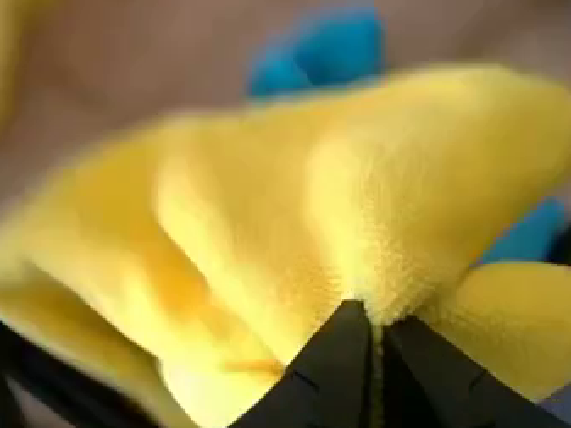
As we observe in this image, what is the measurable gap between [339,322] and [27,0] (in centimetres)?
26.8

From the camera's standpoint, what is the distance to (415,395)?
7.0 centimetres

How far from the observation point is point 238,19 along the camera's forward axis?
0.298 meters

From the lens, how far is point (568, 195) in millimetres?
329

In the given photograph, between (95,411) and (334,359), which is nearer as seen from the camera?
(334,359)

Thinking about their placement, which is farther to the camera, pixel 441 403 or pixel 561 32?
pixel 561 32

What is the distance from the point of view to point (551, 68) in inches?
12.35

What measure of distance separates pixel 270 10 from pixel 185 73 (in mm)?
56

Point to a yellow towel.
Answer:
(338, 215)

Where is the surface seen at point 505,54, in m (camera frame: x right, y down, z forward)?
(0.127, -0.092, 0.311)

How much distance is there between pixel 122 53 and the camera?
296mm

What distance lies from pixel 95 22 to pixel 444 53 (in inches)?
7.41

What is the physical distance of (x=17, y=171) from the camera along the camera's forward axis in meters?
0.303

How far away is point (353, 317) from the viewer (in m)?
0.094

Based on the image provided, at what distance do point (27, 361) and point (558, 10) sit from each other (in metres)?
0.357

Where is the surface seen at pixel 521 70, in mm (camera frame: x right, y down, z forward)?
(137, -84, 313)

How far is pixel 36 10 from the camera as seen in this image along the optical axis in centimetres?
29.0
